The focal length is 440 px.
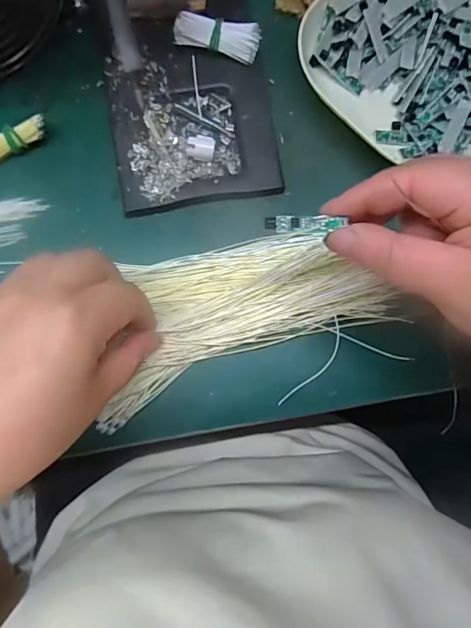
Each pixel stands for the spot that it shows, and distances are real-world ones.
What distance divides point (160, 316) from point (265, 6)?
0.214m

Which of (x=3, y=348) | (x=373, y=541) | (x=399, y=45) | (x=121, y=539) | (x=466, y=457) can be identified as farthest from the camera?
(x=466, y=457)

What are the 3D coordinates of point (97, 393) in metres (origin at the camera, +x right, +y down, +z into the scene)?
(-0.063, 0.036, 0.203)

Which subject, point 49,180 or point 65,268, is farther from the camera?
point 49,180

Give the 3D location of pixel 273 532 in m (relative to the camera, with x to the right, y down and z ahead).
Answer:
(0.018, 0.106, 0.215)

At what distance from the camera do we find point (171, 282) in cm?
26.8

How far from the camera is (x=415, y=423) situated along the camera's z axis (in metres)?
0.657

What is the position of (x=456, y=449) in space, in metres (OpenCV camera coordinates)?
(0.315, 0.193, 0.628)

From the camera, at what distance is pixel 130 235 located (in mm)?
278

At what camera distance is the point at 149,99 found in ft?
0.898

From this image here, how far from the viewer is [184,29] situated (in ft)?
0.861

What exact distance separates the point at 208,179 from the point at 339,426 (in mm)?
280

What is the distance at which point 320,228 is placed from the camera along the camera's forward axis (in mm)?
193

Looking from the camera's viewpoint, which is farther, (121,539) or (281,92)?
(281,92)

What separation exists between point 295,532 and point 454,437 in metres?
0.511

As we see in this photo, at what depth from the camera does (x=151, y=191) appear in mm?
268

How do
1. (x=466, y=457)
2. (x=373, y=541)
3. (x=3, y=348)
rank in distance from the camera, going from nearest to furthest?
1. (x=3, y=348)
2. (x=373, y=541)
3. (x=466, y=457)

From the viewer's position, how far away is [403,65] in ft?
0.900

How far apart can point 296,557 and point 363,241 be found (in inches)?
5.58

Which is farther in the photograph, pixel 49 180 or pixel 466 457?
pixel 466 457

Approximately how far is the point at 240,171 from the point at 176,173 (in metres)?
0.040

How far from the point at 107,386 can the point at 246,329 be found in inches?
3.67

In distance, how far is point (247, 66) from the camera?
0.275 metres
